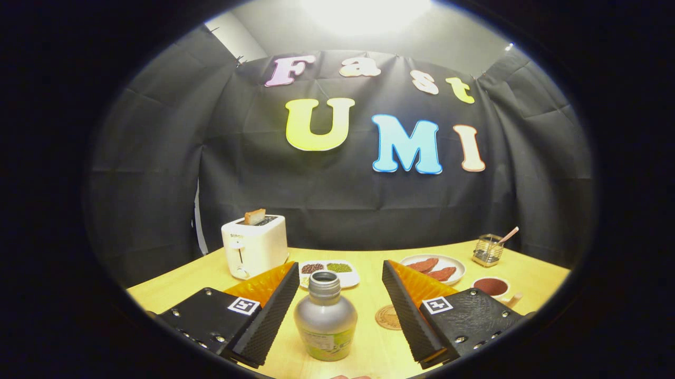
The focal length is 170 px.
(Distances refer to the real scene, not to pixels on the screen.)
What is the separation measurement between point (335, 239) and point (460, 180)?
2.125ft

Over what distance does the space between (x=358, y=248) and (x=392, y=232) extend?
15.7 cm

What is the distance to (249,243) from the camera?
1.042 ft

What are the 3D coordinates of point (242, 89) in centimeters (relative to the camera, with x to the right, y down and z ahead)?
(-56.2, -68.6, 66.2)

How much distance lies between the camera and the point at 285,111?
0.67 metres

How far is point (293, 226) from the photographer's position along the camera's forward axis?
67.6 centimetres

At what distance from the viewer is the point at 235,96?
661mm

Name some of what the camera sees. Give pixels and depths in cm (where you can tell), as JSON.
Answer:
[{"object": "small wire holder", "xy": [487, 249]}, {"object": "round brown coaster", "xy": [388, 318], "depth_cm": 20.6}, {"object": "white toaster", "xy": [254, 246], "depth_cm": 32.2}, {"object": "silver bottle", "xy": [325, 316]}, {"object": "wooden table", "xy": [369, 347]}, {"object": "white cup", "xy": [491, 287]}]

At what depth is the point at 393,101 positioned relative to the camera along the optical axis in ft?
2.19

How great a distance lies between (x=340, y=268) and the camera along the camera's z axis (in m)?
0.45

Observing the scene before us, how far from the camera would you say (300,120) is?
0.67 meters

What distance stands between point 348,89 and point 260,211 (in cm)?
70.9

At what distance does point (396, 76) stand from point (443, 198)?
0.76m

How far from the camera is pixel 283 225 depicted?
487mm

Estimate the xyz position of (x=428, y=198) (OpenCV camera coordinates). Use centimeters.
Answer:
(36.5, 1.2, 67.4)
